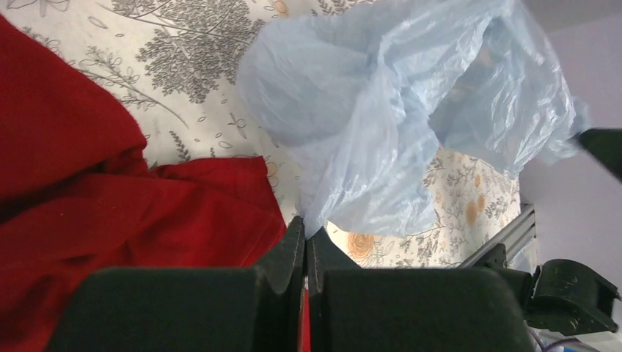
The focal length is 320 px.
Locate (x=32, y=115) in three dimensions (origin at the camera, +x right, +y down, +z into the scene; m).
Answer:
(-0.118, -0.027, 0.131)

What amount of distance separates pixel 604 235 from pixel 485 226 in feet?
1.008

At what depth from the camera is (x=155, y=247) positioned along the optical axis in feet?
0.588

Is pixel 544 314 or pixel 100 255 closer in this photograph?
pixel 100 255

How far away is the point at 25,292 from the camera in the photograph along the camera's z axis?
0.441 ft

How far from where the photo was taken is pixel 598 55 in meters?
0.566

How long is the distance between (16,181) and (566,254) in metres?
0.882

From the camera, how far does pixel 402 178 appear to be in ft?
0.449

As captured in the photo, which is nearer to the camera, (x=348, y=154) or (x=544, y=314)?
(x=348, y=154)

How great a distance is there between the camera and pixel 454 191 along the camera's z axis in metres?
0.450

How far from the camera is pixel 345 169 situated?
118 millimetres

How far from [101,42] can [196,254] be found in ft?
0.438

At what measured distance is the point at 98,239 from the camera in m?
0.141

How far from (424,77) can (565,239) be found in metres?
0.741

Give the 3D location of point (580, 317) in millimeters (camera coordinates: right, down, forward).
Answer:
(320, 165, 373)

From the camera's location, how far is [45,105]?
134 mm

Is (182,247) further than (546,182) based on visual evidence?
No
